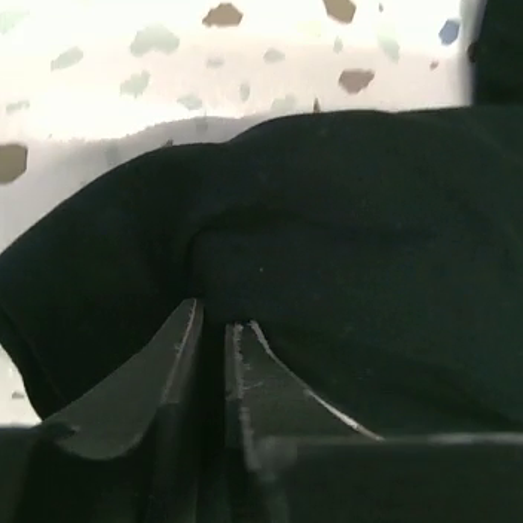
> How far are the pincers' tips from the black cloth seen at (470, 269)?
Approx. 16.0 cm
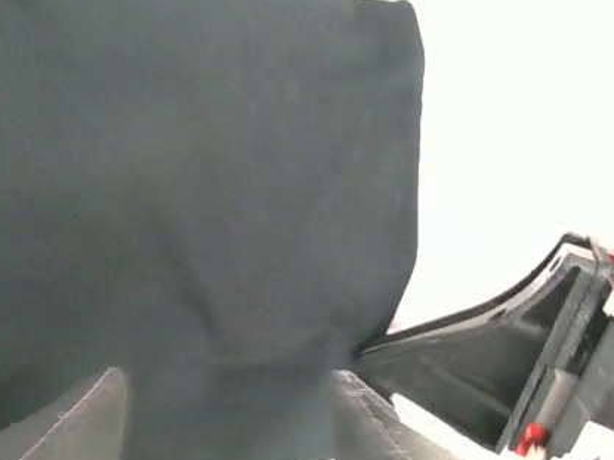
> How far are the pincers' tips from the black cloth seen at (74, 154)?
Approx. 10.5 cm
